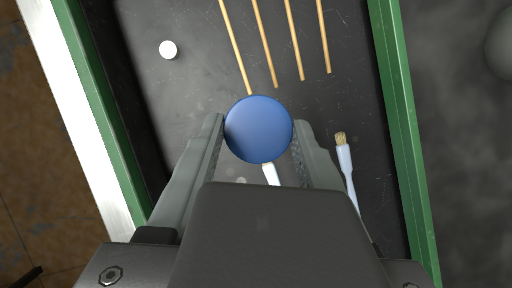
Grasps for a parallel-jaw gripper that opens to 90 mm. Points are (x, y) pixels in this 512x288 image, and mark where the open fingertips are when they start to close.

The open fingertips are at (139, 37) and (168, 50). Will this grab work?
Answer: No

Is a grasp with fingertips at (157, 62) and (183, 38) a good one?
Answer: Yes

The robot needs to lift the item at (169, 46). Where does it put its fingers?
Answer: [[163, 66], [179, 36]]

